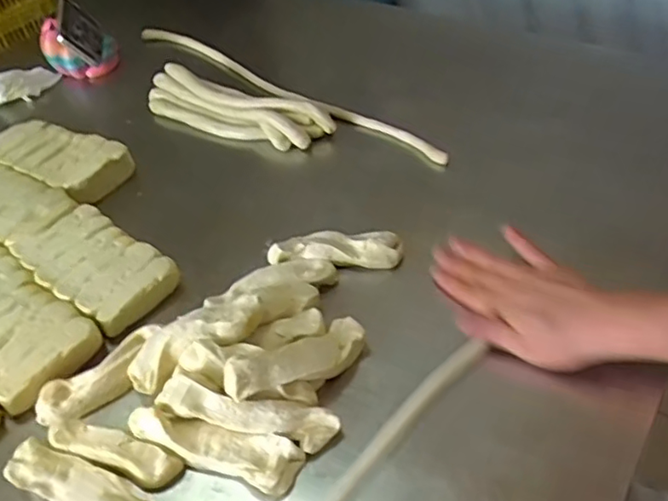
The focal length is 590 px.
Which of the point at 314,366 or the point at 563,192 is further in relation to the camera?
the point at 563,192

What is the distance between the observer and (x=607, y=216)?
130.8 cm

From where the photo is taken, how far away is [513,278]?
0.570 m

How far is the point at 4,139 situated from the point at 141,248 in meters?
0.330

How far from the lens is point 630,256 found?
1.398m

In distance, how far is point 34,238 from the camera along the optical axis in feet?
2.171

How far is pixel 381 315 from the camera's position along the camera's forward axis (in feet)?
2.015

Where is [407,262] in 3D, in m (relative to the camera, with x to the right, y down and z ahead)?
(0.080, 0.013, 0.641)

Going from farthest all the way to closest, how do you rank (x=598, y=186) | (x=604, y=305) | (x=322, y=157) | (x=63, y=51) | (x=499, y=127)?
(x=598, y=186)
(x=499, y=127)
(x=63, y=51)
(x=322, y=157)
(x=604, y=305)

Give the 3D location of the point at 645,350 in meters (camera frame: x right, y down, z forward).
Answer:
(0.253, 0.081, 0.481)

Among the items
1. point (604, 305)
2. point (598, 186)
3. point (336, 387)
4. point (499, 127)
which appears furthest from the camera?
point (598, 186)

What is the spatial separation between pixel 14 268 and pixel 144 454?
0.272m

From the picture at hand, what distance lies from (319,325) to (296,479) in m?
0.148

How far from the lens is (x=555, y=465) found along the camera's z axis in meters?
0.480

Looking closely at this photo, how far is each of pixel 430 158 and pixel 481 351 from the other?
300 mm

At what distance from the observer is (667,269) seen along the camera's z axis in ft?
4.604

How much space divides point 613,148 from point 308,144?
64.3 cm

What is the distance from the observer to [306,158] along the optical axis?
2.639ft

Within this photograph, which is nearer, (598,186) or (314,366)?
(314,366)

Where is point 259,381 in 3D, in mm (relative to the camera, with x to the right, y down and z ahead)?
(-63, 110, 497)

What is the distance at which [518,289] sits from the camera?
0.560m

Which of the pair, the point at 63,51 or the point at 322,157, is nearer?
the point at 322,157

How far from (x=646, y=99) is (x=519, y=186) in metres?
0.325
